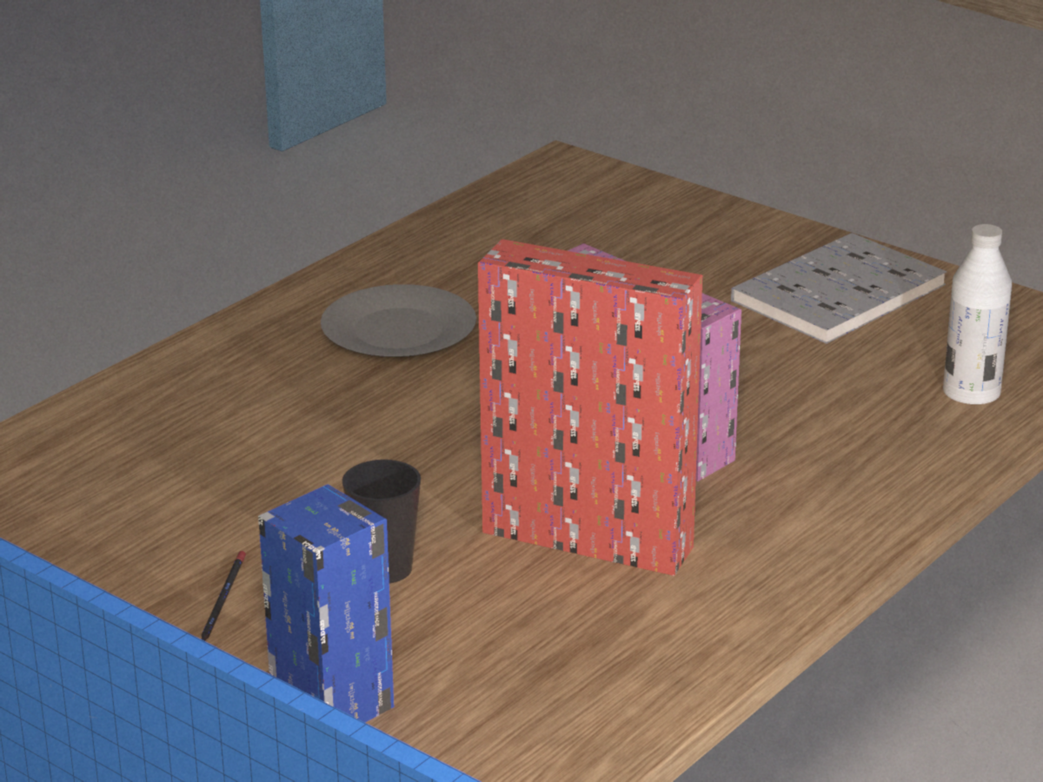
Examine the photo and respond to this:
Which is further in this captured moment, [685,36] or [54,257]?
[685,36]

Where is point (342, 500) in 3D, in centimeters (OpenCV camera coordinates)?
(-14.7, 9.0, 200.1)

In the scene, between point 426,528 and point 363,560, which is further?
point 426,528

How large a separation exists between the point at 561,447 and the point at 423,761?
1.518 ft

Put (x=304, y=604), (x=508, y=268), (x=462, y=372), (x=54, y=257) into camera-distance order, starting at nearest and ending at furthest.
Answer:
(x=304, y=604) < (x=508, y=268) < (x=462, y=372) < (x=54, y=257)

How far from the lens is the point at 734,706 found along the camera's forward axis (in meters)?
2.071

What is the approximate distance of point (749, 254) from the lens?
283.1 cm

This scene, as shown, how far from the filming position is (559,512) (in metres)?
2.260

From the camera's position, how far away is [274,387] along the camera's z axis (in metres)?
2.559

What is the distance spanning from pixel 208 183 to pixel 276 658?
273.0cm

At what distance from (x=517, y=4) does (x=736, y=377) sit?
3267mm

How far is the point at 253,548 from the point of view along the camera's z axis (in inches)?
90.05

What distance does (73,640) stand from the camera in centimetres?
206.8

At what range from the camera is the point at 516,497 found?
7.454 feet

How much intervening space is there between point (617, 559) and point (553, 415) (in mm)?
154

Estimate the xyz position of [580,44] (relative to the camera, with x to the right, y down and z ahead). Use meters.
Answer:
(0.128, -0.756, 5.295)

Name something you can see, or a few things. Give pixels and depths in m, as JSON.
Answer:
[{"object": "pen", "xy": [222, 595], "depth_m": 2.206}, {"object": "cup", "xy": [392, 502], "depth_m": 2.181}]

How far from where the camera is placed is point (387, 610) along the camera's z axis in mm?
2017
